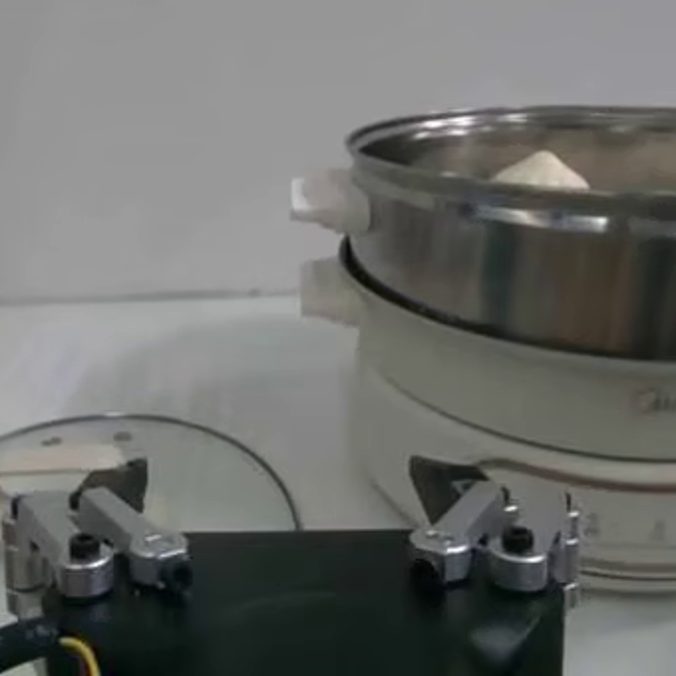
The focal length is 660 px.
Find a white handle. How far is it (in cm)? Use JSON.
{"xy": [327, 199], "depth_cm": 37.4}
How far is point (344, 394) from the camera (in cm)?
54.8
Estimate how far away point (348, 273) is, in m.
0.395
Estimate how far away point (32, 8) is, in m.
0.632
